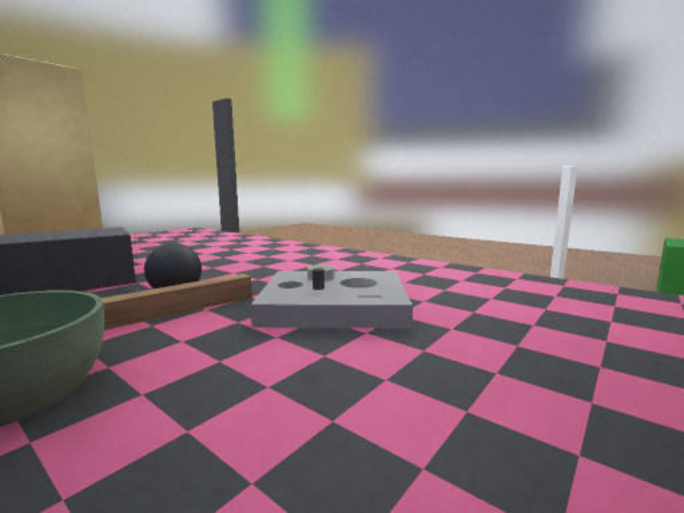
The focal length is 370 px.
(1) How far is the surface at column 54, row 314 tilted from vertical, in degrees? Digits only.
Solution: 9
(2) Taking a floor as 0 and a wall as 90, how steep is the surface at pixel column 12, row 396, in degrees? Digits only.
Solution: 71
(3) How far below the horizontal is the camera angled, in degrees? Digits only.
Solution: 12
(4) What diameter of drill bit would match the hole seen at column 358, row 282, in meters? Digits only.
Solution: 0.038
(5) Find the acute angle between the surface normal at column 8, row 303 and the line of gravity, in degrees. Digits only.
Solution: 88
